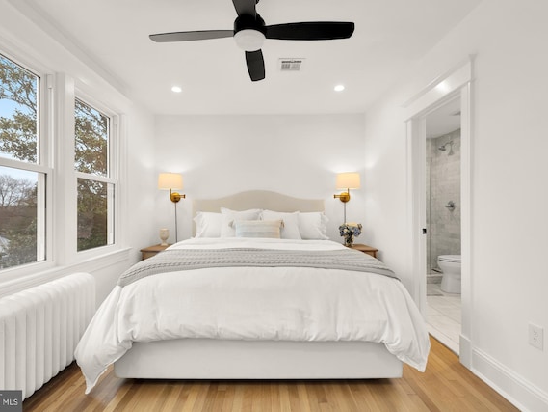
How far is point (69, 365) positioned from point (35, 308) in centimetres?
75

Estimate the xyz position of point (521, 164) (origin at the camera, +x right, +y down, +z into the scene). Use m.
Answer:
(1.40, -0.23, 1.78)

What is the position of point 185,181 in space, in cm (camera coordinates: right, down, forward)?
(-126, -34, 428)

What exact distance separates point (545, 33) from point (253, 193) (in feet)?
10.4

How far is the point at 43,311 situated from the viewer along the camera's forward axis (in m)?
1.73

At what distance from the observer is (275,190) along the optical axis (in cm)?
429

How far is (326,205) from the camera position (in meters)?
4.31

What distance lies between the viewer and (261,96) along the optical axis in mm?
3600

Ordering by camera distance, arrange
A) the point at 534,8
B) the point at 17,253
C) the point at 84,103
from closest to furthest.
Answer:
the point at 534,8 < the point at 17,253 < the point at 84,103

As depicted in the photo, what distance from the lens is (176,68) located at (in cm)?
287

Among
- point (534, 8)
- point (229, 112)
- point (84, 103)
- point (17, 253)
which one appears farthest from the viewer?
point (229, 112)

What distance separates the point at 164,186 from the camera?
157 inches

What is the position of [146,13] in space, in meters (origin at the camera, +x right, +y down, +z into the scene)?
(-0.88, -1.32, 2.07)

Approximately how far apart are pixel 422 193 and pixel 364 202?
4.44 ft

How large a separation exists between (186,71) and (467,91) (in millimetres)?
2391

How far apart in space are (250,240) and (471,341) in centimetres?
196

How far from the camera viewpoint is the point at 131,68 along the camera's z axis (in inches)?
113

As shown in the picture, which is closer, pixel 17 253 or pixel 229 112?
pixel 17 253

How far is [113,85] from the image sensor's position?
119 inches

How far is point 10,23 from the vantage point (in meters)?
1.81

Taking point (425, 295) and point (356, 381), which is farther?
point (425, 295)

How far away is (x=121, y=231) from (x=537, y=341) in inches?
139
